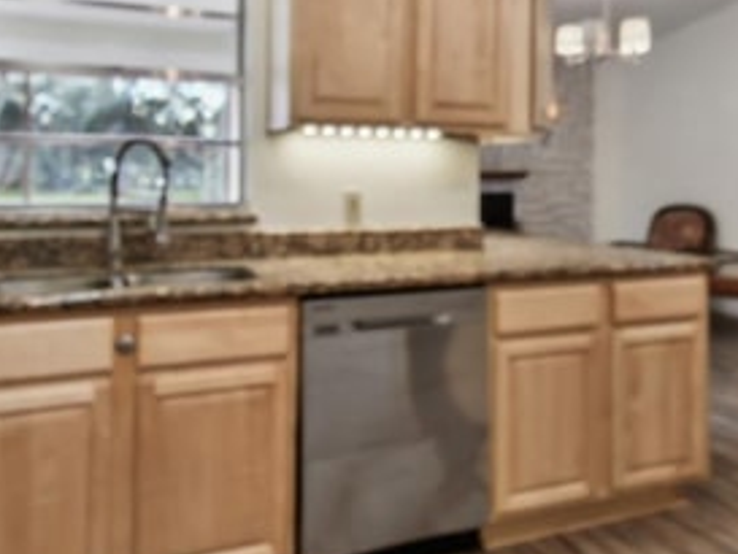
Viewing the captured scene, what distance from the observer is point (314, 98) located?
2.53m

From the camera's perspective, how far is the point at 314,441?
2337mm

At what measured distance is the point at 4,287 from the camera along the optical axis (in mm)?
2420

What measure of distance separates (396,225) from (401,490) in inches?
39.8

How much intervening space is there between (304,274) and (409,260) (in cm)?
49

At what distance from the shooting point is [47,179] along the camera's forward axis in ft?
8.75

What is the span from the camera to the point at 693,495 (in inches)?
120

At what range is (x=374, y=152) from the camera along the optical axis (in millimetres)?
2948

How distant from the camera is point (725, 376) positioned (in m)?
4.76

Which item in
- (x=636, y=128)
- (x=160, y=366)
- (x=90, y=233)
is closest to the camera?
(x=160, y=366)

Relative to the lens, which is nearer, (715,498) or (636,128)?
(715,498)

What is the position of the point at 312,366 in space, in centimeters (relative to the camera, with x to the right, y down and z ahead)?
(-16, 25, 229)

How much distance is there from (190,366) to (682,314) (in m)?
1.75

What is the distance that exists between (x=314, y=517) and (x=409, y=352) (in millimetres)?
547

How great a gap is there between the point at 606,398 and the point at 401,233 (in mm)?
963

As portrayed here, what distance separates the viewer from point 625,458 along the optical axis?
2.75 metres

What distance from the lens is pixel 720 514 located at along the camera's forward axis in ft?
9.46

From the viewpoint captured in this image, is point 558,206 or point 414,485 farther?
point 558,206

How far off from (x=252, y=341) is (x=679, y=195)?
19.5ft

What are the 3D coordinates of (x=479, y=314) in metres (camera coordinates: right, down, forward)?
(0.36, 0.11, 2.47)

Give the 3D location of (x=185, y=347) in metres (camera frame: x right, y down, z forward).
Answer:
(-0.49, 0.18, 2.16)

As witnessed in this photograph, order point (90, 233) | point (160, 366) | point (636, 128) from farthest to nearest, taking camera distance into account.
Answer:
point (636, 128) → point (90, 233) → point (160, 366)

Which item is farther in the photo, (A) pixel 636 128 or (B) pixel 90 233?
(A) pixel 636 128
